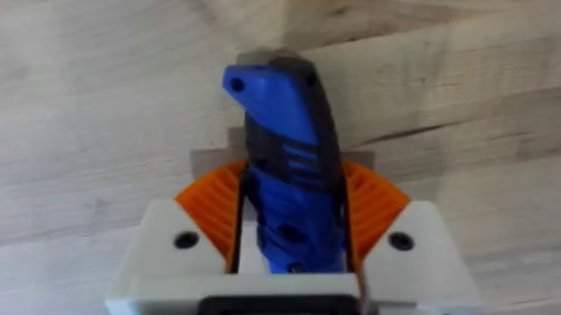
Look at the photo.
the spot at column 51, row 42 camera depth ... 17 cm.
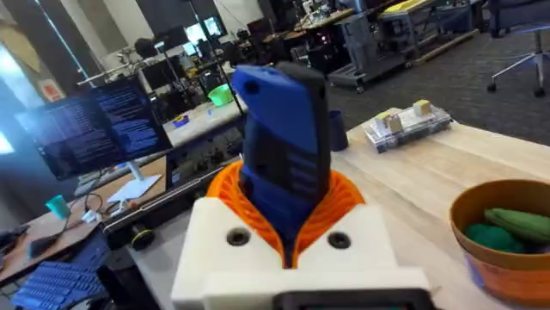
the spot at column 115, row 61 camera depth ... 387 cm.
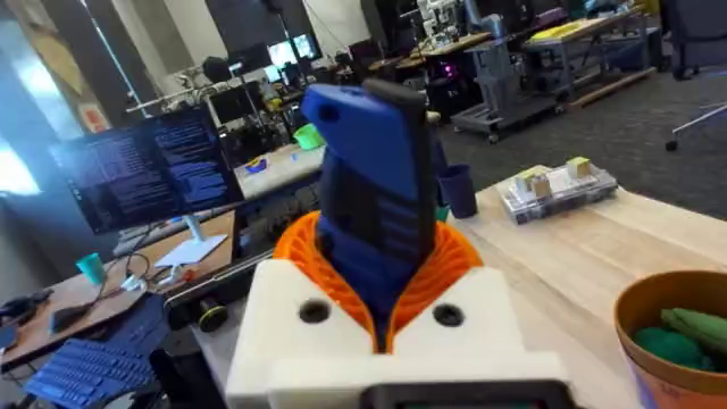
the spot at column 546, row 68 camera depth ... 392 cm.
